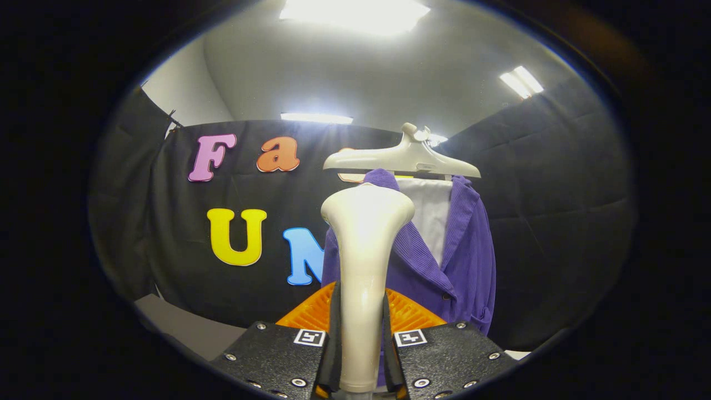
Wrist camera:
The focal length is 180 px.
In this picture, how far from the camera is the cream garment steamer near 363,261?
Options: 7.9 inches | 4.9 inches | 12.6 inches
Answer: 4.9 inches
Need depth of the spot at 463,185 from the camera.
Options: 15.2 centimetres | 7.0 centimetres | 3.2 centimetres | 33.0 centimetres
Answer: 33.0 centimetres
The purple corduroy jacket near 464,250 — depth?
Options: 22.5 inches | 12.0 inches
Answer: 12.0 inches
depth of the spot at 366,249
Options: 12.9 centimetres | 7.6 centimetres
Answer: 12.9 centimetres
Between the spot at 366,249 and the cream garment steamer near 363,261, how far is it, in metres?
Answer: 0.011 metres.
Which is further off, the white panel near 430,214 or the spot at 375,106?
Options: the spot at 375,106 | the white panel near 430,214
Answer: the spot at 375,106
